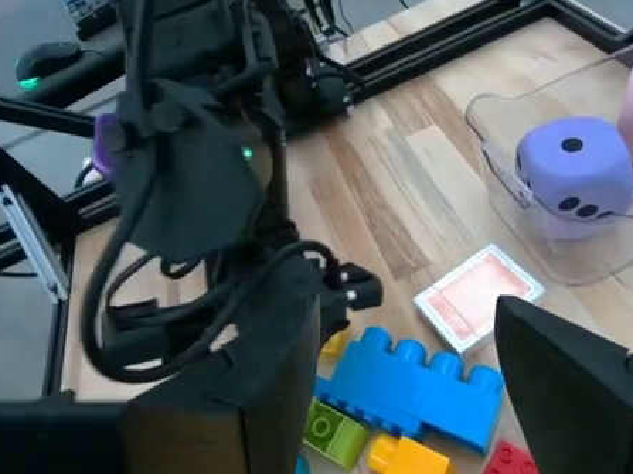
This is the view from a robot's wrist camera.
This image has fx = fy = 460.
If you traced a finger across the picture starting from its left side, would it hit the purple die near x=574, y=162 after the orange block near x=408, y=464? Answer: yes
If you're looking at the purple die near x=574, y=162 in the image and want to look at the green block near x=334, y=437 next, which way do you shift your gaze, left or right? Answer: left
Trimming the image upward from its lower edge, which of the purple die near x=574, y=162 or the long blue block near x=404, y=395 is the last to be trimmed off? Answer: the purple die
